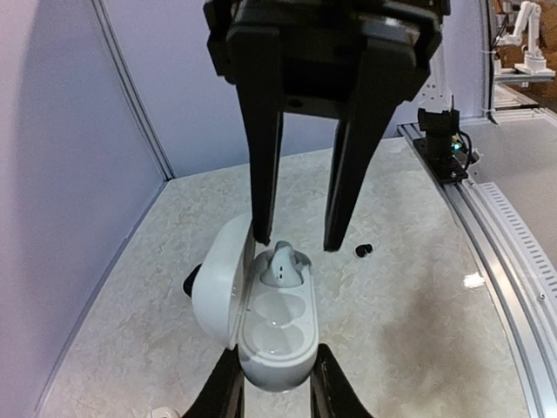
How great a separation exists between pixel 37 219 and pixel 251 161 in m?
0.58

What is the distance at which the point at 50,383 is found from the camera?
35.9cm

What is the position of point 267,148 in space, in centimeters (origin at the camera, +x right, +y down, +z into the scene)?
(-0.3, -2.0, 10.2)

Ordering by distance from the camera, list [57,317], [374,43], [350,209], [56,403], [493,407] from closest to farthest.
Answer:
1. [374,43]
2. [350,209]
3. [493,407]
4. [56,403]
5. [57,317]

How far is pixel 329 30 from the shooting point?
0.09 meters

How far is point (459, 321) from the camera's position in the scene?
1.012 ft

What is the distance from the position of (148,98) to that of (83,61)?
0.796 feet

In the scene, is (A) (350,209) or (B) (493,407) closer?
(A) (350,209)

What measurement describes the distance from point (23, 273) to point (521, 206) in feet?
3.02

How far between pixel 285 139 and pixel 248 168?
0.14 meters

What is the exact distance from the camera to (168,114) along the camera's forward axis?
0.83 m

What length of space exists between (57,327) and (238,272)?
0.60 m

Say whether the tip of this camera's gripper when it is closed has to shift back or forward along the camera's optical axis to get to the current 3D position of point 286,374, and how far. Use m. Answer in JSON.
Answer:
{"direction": "back", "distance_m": 0.021}

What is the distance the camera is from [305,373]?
0.246ft

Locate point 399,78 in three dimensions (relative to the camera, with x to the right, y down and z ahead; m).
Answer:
(0.042, -0.043, 0.089)

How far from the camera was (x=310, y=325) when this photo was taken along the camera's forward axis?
0.08 m

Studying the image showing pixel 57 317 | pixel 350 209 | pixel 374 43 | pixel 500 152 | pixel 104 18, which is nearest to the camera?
pixel 374 43

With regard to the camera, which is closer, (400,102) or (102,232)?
(400,102)

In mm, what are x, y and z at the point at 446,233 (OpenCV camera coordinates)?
(279, 47, 431)

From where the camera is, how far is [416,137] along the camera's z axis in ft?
2.33

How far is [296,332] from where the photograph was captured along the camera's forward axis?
3.20 inches

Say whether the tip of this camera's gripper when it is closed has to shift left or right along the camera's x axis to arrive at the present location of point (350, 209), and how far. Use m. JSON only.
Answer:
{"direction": "right", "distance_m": 0.027}

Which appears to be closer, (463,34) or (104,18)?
(463,34)

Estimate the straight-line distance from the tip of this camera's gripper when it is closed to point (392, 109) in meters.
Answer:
0.10

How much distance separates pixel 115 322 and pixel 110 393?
14.4cm

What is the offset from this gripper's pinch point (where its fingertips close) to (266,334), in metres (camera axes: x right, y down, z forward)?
(-0.003, -0.015, -0.013)

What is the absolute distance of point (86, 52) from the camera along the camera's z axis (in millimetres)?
601
